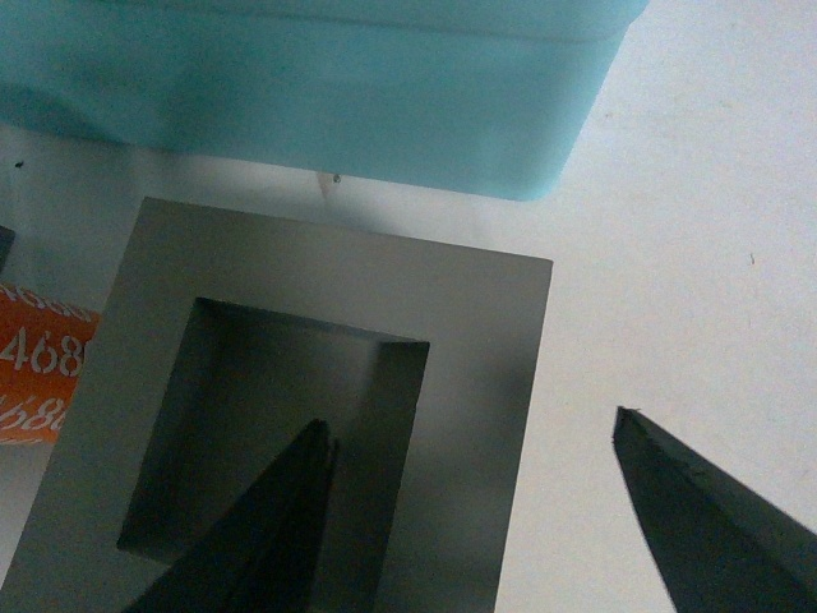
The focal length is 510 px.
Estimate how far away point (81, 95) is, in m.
0.176
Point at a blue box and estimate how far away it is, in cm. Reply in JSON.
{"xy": [321, 90], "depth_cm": 13.6}
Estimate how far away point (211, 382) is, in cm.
11.4
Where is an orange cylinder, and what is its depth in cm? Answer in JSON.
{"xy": [38, 370], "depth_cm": 13.8}
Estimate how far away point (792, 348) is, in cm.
16.6
